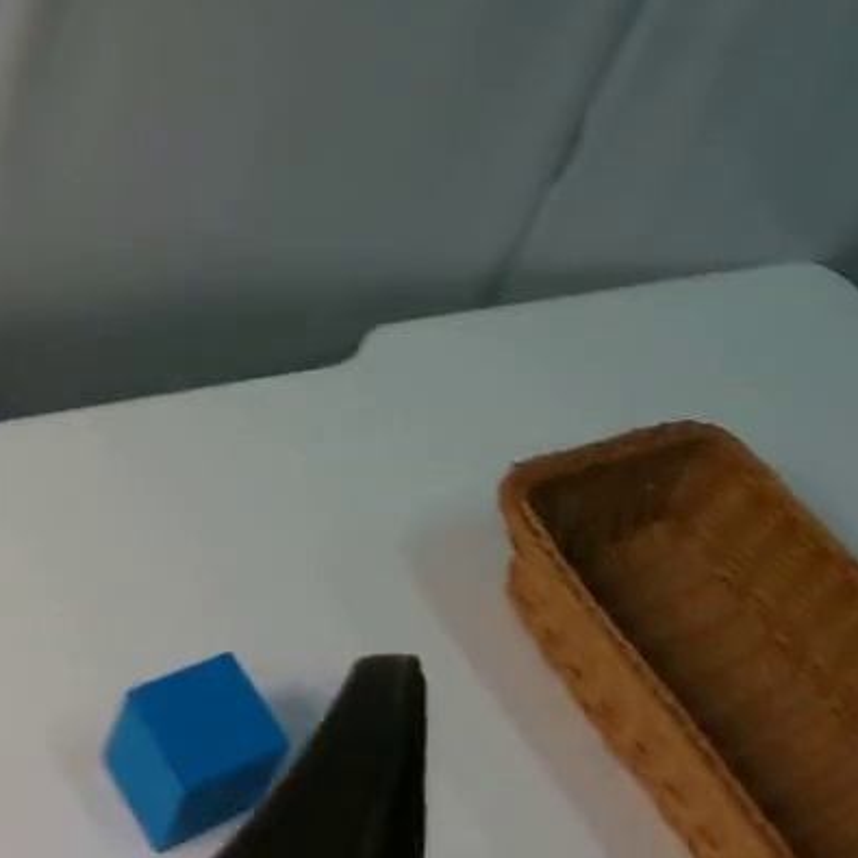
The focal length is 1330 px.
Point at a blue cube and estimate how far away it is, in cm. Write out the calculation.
Pixel: (194, 750)
Edge pixels: (118, 786), (269, 710)
Size in pixels = √((269 - 118)² + (786 - 710)²) = 169 px
Actual size ≈ 7.0 cm
Distance from the camera = focal length × actual size / size in pixels = 1330 × 7.0 / 169 = 55.1 cm
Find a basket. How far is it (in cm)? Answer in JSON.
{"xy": [761, 654], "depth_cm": 75.5}
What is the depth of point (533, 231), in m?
0.94
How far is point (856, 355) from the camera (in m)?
1.07
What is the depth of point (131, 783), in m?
0.56
